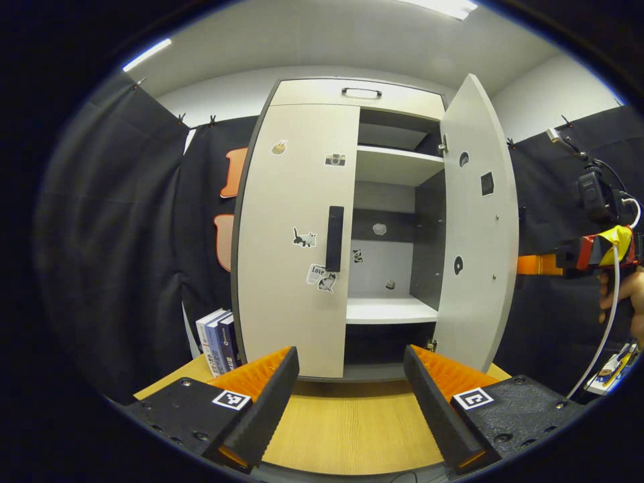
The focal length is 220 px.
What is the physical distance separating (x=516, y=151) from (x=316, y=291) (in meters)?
1.27

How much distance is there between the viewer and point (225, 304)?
1.03m

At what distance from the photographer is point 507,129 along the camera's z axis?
2.454 feet

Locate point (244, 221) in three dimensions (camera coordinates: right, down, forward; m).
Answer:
(-0.185, -0.053, 0.484)

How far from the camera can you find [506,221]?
9.36 inches

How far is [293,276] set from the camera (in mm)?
479

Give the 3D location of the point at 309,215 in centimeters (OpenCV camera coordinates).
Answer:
(-2.9, -6.7, 47.8)

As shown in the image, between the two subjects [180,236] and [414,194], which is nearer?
[414,194]

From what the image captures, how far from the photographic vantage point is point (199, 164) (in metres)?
1.02

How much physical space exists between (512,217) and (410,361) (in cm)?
28.1

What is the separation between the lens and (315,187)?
1.570 ft

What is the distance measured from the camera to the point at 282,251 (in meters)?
0.48

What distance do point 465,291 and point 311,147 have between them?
1.675 feet

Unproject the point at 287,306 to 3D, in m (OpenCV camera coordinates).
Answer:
(-0.085, 0.173, 0.481)

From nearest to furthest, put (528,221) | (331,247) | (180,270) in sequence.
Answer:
(331,247) → (528,221) → (180,270)

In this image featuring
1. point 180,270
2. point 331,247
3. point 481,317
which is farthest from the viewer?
point 180,270

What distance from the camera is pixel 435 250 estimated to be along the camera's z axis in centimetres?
55.1

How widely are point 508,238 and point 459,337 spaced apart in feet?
0.87

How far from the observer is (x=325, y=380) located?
481mm

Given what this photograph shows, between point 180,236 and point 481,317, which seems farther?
point 180,236

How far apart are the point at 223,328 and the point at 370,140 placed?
2.800ft

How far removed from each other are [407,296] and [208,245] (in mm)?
986

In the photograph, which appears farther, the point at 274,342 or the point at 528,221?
the point at 528,221
